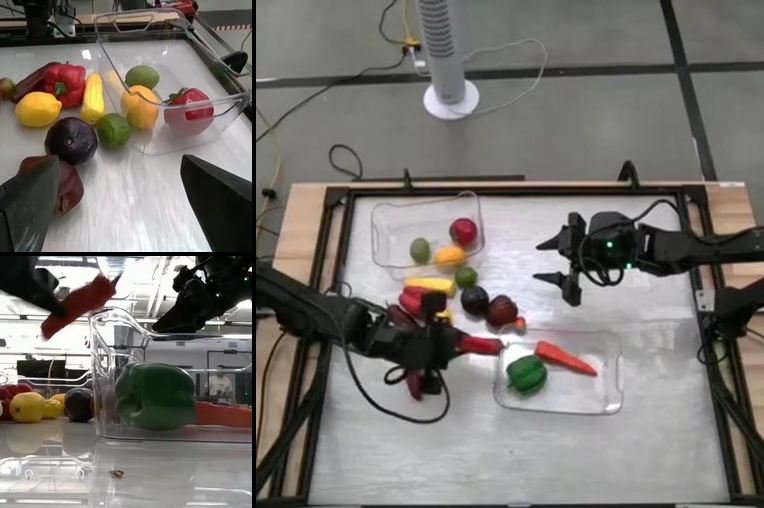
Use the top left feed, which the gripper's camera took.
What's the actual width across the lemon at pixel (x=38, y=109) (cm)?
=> 6.9
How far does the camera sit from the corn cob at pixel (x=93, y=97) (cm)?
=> 36.4
